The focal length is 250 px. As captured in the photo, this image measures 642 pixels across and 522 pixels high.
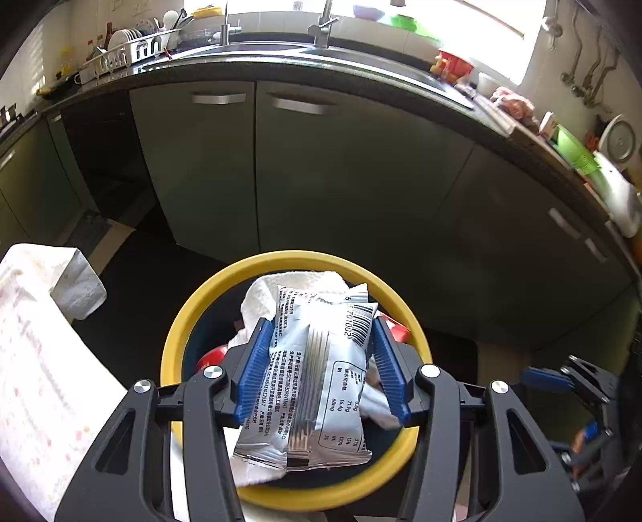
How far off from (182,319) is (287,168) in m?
0.384

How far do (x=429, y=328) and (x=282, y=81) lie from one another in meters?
0.896

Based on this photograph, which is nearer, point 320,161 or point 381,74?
point 381,74

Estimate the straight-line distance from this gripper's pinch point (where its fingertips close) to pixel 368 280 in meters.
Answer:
0.111

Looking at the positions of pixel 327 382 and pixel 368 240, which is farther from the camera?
pixel 368 240

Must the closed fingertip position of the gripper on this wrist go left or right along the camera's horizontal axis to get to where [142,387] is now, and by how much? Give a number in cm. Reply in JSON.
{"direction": "left", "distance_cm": 5.9}

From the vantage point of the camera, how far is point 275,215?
59.8 cm

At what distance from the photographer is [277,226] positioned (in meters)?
0.629

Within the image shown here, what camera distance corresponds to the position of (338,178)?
46.4cm

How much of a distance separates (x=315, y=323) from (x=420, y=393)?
0.053m

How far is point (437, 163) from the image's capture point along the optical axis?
0.372 m

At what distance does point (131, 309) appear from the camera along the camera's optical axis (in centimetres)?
75.6

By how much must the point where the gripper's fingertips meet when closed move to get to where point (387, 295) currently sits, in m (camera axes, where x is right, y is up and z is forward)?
(0.062, 0.007, 0.089)

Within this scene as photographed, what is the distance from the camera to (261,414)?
0.086m

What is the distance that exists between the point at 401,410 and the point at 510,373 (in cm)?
126.1

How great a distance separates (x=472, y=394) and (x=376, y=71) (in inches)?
18.28

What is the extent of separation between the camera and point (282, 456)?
0.077m

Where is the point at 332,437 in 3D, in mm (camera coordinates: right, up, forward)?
(5, -68, 80)

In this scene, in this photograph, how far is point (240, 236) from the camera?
0.713 meters

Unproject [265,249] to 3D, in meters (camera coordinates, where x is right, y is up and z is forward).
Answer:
(-0.160, 0.048, 0.725)

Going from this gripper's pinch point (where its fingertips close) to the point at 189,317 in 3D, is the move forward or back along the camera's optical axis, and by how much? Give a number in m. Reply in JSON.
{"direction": "forward", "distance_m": 0.057}

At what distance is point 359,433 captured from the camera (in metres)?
0.082

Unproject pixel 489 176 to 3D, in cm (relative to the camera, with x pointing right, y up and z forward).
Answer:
(30.8, 16.1, 34.7)

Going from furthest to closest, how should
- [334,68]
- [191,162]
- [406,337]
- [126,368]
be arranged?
[126,368]
[191,162]
[334,68]
[406,337]

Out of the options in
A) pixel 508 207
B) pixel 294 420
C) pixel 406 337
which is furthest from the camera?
pixel 508 207

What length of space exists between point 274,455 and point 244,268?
169mm

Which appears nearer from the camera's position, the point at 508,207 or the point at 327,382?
the point at 327,382
